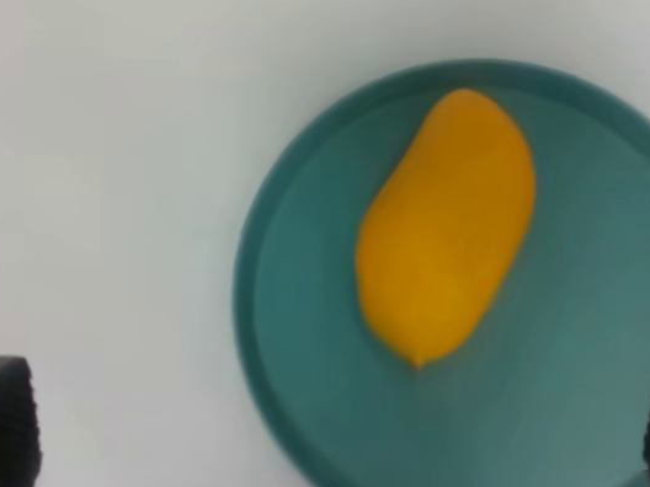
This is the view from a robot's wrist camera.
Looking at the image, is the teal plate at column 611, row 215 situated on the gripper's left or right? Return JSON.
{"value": "right"}
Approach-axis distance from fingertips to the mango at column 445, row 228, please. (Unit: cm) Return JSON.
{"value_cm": 16.7}
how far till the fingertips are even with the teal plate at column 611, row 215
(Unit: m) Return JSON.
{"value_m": 0.221}
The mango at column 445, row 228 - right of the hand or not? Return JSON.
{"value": true}
